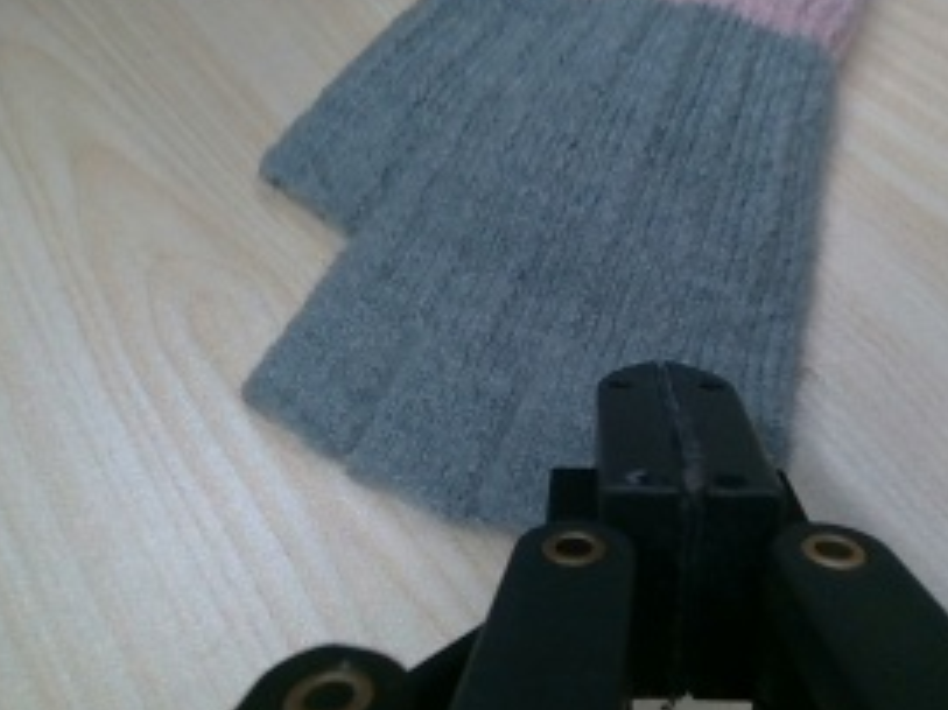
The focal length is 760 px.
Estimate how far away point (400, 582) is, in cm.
12.6
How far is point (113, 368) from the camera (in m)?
0.146
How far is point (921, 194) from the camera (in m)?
0.144
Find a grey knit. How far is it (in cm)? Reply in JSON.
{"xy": [561, 148], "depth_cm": 15.2}
